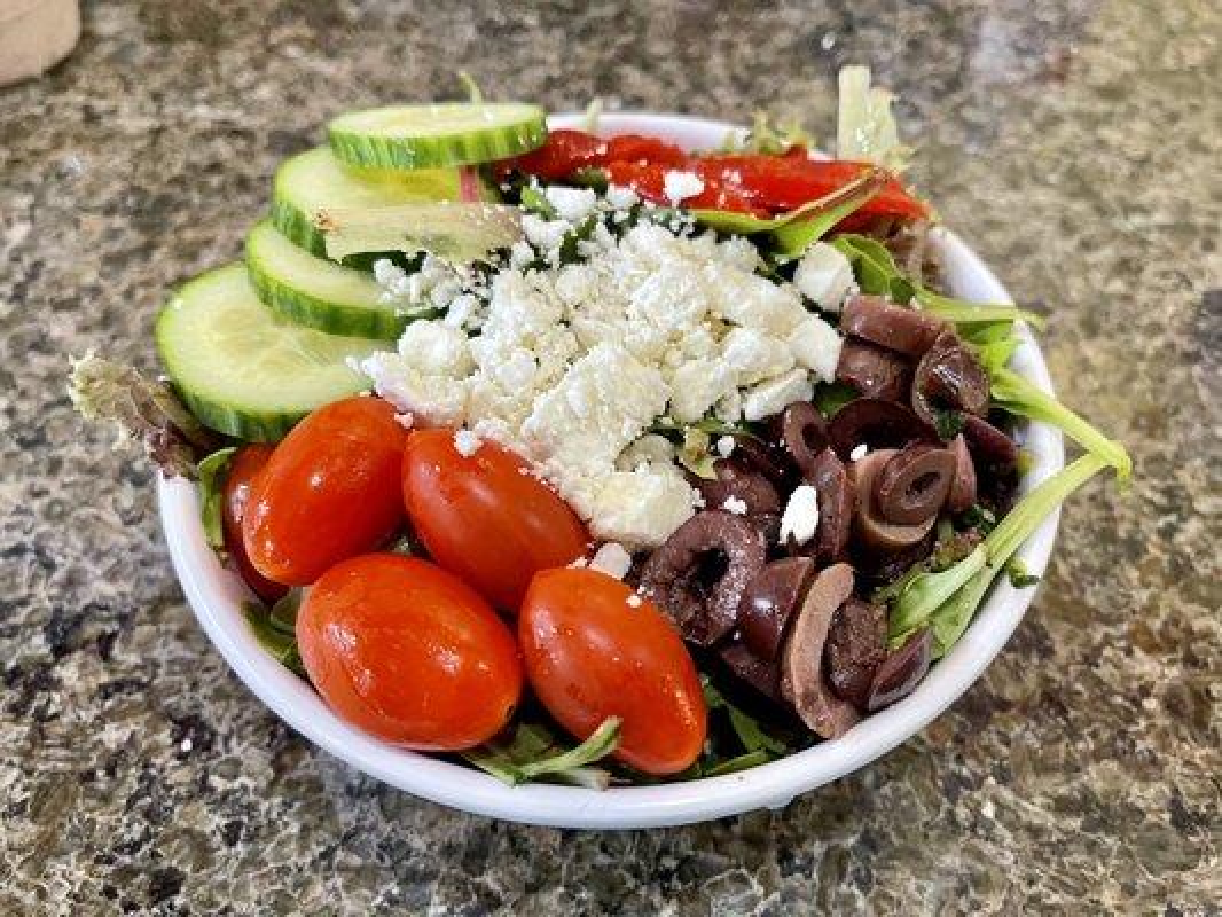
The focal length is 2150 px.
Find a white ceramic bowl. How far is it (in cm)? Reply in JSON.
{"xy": [668, 796], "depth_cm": 35.6}
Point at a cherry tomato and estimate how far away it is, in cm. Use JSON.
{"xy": [409, 654], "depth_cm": 35.4}
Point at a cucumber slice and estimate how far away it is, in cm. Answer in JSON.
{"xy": [251, 358], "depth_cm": 40.4}
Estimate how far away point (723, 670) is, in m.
0.379
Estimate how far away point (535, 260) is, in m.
0.411
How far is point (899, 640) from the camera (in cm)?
37.7
